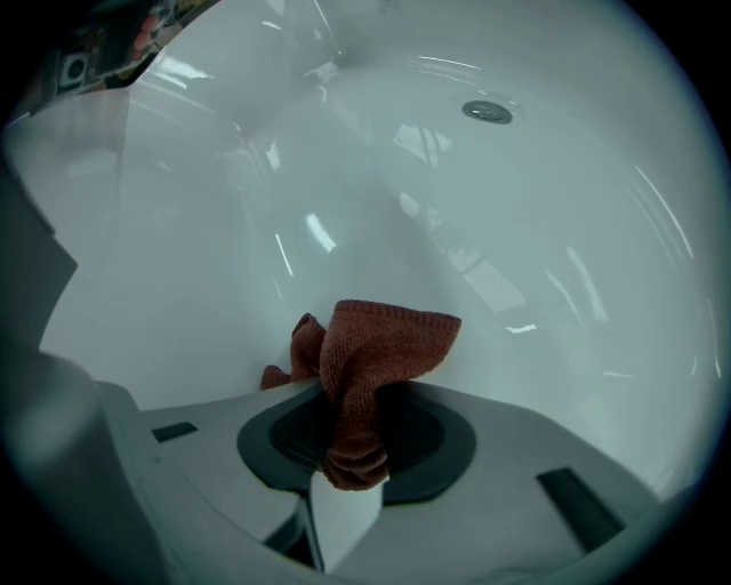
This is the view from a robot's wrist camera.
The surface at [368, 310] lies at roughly 8.6 cm from the camera.
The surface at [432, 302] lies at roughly 13.4 cm from the camera.
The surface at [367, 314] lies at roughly 8.5 cm from the camera.
